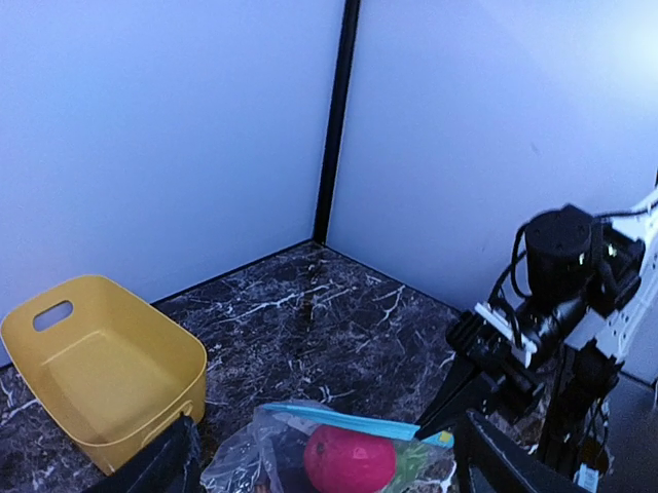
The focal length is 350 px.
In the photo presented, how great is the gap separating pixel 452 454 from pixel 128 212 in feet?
2.152

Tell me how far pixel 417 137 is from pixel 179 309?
2.139 feet

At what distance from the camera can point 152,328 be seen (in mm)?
469

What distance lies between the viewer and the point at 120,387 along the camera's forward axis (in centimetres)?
44.7

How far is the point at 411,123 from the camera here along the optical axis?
788 mm

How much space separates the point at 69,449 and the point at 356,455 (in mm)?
391

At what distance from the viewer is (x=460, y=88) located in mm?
685

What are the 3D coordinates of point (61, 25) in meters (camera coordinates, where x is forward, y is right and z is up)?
(0.337, -0.371, 0.319)

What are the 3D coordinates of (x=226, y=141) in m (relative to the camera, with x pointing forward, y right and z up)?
(0.677, -0.190, 0.217)

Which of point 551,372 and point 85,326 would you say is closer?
point 85,326

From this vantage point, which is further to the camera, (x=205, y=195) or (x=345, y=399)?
(x=205, y=195)

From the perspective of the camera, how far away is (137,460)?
0.063 meters

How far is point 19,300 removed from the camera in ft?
1.403

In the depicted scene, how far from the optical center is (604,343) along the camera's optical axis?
1.371ft

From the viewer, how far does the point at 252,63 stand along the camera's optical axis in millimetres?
644

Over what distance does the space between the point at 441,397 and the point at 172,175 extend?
57.1cm

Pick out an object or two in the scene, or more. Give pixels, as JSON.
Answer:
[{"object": "bag", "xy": [266, 447]}]

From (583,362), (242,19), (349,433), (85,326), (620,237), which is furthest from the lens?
(242,19)
